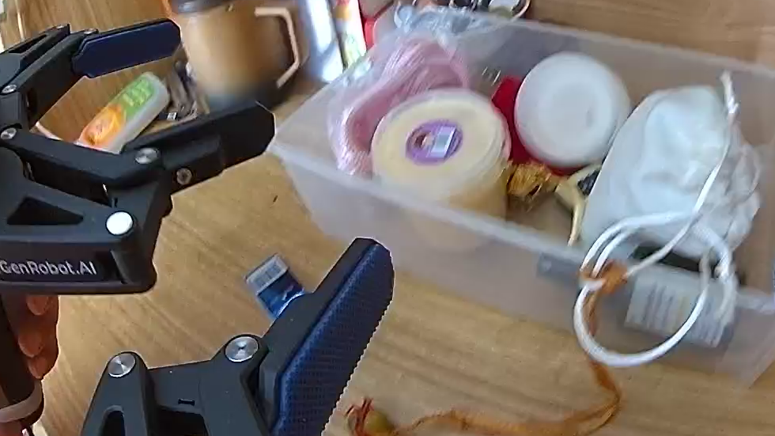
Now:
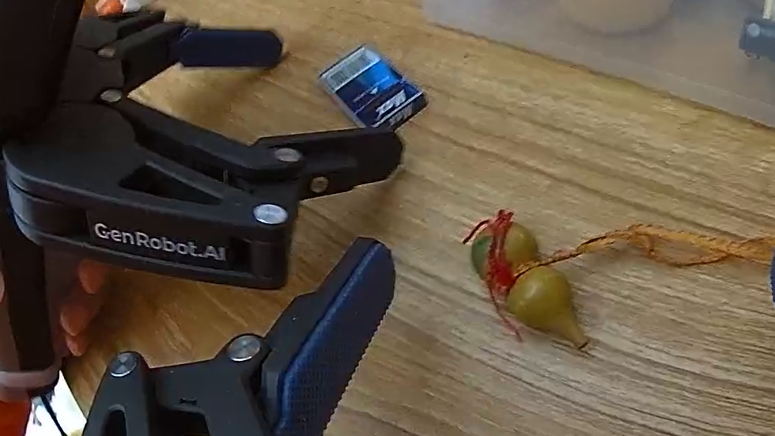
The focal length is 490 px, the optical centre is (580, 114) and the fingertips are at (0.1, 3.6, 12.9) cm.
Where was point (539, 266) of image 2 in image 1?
[389, 435]
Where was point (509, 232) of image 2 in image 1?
[368, 414]
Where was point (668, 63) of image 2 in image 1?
[491, 280]
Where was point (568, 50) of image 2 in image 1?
[421, 267]
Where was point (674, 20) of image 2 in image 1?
[497, 245]
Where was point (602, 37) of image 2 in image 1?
[446, 256]
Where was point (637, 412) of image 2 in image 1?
out of view
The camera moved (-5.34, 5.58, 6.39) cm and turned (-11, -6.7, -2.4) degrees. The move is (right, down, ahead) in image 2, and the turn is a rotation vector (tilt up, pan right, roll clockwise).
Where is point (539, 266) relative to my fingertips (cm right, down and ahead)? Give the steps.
Match in image 1: (389, 435)
Lens distortion: too large to triangulate
Estimated depth ≈ 12.6 cm
Right of the camera = (x − centre x) × depth ÷ focal length = (539 − 580) × 12.6 ÷ 490 = -1.1 cm
Down from the camera = (y − centre y) × depth ÷ focal length = (266 − 114) × 12.6 ÷ 490 = 3.9 cm
From the fingertips = (right, down, depth) − fingertips = (-1.1, 3.9, 12.6) − (0.1, 3.6, 12.9) = (-1.2, 0.3, -0.3) cm
Between the fingers? yes
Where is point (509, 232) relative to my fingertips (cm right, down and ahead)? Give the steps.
Match in image 1: (368, 414)
Lens distortion: too large to triangulate
Estimated depth ≈ 12.8 cm
Right of the camera = (x − centre x) × depth ÷ focal length = (509 − 580) × 12.8 ÷ 490 = -1.9 cm
Down from the camera = (y − centre y) × depth ÷ focal length = (232 − 114) × 12.8 ÷ 490 = 3.1 cm
From the fingertips = (right, down, depth) − fingertips = (-1.9, 3.1, 12.8) − (0.1, 3.6, 12.9) = (-2.0, -0.5, -0.1) cm
Between the fingers? maybe
